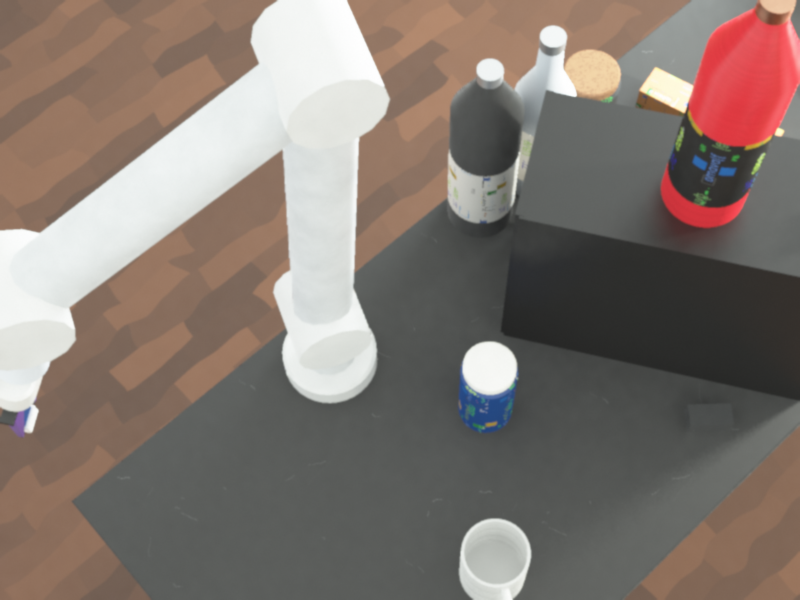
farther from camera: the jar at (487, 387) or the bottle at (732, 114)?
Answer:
The jar
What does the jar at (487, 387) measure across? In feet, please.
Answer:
0.2 feet
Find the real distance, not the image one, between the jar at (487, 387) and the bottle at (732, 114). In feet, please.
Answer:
1.4 feet
